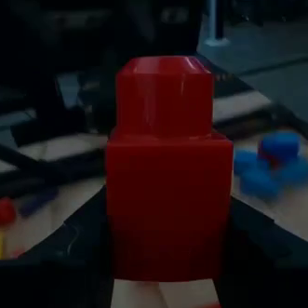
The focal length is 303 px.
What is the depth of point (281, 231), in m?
0.070
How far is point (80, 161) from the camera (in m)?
0.625
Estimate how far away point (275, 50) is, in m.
3.841
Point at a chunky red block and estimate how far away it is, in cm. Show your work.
Position in the image: (166, 191)
Edges: (169, 56), (169, 281)
Apparent size = 281 − 56 = 225 px
True size ≈ 6.0 cm
Distance = focal length × true size ÷ apparent size = 303 × 6.0 ÷ 225 = 8.1 cm
